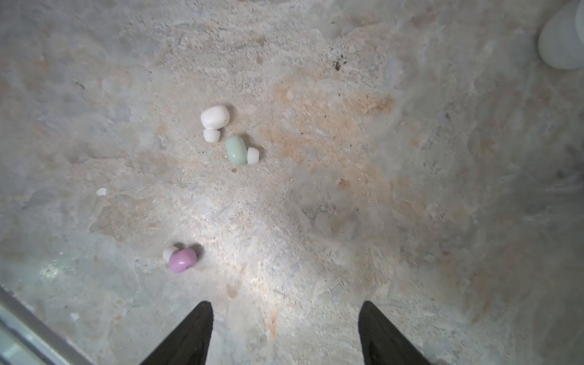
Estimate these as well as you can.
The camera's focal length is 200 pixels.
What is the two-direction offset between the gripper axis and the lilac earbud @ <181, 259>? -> 8.0 cm left / 2.7 cm down.
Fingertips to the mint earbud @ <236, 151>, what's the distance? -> ~10.4 cm.
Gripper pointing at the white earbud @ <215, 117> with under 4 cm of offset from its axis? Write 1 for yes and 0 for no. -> 0
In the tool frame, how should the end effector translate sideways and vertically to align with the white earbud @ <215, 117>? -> 5.2 cm left / 6.7 cm up.
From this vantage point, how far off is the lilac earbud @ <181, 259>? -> ~16.1 cm.
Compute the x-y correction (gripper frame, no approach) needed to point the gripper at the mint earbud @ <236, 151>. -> 3.6 cm left / 4.6 cm up.
